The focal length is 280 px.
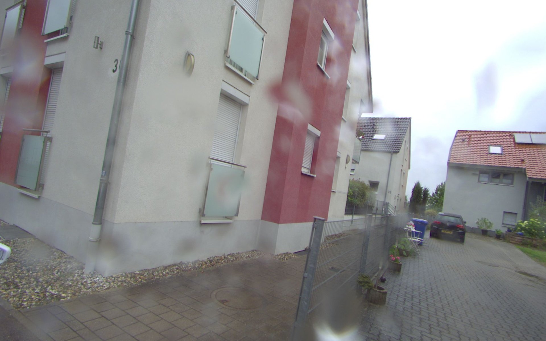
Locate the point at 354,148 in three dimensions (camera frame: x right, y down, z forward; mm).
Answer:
(3701, -1309, 12933)

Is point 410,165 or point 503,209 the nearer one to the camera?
point 503,209

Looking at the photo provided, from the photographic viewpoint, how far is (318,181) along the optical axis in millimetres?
8351

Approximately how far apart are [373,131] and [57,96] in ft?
86.1

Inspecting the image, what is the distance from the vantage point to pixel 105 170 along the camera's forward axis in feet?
12.5

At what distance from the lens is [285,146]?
6724 mm

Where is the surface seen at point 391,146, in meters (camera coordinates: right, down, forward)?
(10.21, -2.68, 24.49)

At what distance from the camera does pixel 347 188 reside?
41.5 ft

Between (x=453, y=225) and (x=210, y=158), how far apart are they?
15.8 meters

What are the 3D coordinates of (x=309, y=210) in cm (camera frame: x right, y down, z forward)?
(100, 89, 797)

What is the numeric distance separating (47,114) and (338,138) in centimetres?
764

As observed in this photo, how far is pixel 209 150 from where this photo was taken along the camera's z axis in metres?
5.11

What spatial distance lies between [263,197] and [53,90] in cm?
479

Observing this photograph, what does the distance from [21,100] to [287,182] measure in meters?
5.95

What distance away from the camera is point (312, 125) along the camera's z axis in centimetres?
754

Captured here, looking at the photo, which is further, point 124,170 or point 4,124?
point 4,124

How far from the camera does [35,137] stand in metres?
5.34

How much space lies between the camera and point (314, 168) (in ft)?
26.5

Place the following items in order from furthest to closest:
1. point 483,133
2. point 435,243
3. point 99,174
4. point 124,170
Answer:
point 483,133 → point 435,243 → point 99,174 → point 124,170

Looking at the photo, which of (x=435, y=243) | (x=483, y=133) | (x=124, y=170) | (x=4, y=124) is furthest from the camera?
(x=483, y=133)

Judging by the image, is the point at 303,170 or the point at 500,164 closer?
the point at 303,170

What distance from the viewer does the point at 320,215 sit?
347 inches

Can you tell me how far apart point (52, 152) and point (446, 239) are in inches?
719
